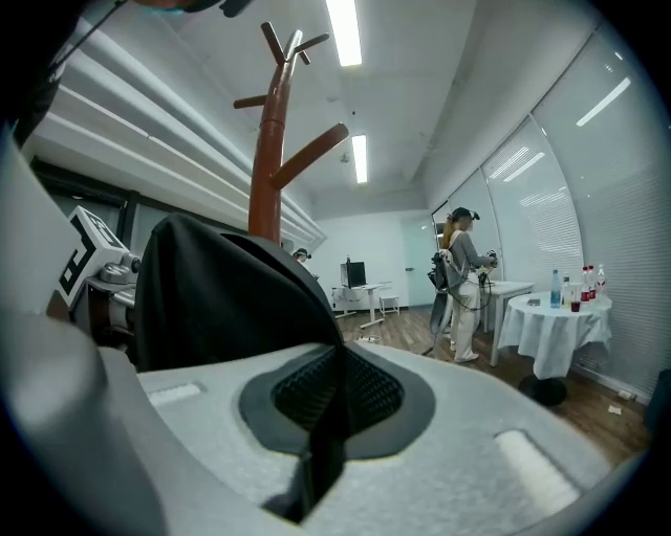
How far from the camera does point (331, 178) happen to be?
3.716 meters

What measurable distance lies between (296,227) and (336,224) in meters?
1.472

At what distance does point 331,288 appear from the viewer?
423.6 cm

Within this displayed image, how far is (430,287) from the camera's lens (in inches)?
147.46

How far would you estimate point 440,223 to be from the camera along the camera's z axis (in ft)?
11.533

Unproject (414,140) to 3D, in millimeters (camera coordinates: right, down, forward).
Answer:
(1556, -2527, 2523)

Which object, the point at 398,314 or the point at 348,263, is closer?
the point at 348,263

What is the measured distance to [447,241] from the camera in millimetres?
1507

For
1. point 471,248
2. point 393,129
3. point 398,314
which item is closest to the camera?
point 471,248

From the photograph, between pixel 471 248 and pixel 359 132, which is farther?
pixel 359 132

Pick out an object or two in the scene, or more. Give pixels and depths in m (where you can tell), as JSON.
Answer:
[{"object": "garment", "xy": [216, 305]}, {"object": "rack", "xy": [272, 156], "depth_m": 0.150}, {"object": "bystander", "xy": [461, 283], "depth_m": 1.365}]

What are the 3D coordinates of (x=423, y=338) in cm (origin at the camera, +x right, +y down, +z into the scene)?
(135.6, 116.0, 220.9)

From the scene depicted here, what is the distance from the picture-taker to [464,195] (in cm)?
224.3

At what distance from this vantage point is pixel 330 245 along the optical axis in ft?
14.138

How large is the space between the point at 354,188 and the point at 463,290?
3.885 metres

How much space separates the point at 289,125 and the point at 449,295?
129.30 inches

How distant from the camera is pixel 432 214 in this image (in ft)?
12.259

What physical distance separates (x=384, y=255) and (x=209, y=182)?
380.7cm
